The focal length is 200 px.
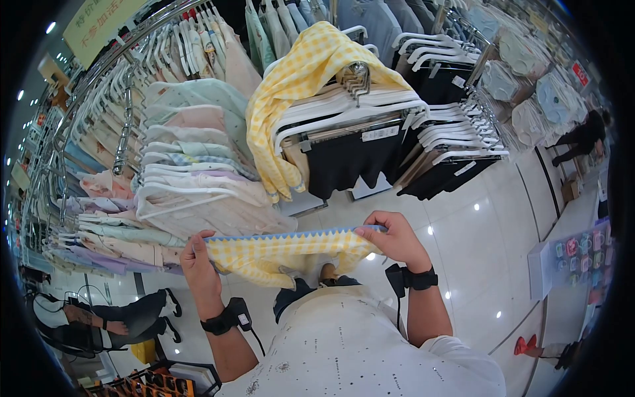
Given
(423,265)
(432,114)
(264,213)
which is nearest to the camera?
(423,265)

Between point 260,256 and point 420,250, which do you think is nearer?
point 420,250

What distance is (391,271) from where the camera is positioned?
0.346 m

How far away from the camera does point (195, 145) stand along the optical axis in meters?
0.462

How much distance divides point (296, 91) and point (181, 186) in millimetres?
333

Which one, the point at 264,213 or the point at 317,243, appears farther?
the point at 264,213

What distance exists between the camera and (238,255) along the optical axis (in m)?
0.331

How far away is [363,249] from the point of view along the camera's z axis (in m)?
0.372

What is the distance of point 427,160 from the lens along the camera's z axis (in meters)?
0.583

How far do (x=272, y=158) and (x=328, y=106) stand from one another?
15.9 cm

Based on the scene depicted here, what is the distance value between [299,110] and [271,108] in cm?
5.6

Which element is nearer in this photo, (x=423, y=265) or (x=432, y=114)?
(x=423, y=265)

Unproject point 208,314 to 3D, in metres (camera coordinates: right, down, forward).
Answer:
(-0.184, 0.217, 0.274)

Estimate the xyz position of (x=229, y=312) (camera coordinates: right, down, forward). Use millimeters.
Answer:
(-155, 226, 305)

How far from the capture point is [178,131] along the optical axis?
46.1 centimetres

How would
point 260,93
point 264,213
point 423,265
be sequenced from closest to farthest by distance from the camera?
point 423,265 < point 260,93 < point 264,213

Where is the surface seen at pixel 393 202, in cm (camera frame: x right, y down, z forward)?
(56.4, 8.2, 136.9)

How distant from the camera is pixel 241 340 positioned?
30.6 cm

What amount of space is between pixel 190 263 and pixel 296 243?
0.631 feet

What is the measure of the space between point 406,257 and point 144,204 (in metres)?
0.625

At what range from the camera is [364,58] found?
0.295 m

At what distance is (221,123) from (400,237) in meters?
0.579

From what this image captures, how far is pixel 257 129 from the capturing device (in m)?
0.363
